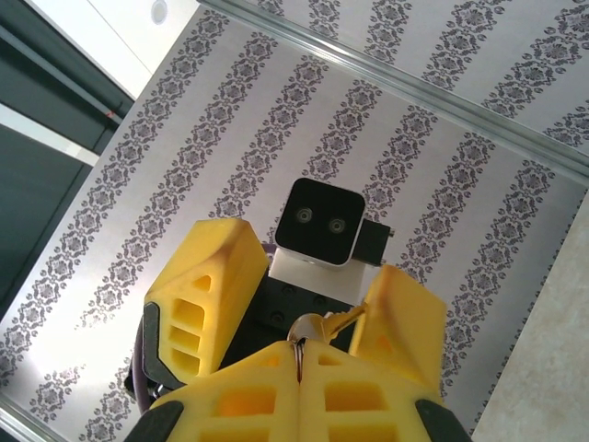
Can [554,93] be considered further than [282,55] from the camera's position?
No

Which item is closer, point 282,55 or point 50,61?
point 282,55

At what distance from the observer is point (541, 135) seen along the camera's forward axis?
2.409 ft

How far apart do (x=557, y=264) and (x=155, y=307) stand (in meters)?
0.741

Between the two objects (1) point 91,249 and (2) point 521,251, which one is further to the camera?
(1) point 91,249

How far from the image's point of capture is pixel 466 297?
731mm

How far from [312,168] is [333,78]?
0.219 m

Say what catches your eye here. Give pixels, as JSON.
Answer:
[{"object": "small silvery key", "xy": [330, 322]}]

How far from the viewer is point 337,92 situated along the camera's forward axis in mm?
823

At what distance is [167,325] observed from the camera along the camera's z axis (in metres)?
0.113

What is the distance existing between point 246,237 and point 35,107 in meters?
2.952

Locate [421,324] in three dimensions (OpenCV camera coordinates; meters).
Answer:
(0.035, 0.028, 0.100)

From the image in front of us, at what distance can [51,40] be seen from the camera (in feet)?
7.237

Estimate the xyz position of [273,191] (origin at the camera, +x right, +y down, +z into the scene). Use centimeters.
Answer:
(-4.6, -7.2, 80.1)

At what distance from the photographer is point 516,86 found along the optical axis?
65.8cm

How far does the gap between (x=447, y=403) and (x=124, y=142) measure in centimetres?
89.6

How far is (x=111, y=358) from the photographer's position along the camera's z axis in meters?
0.772

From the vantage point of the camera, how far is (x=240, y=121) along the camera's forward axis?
83.2 cm
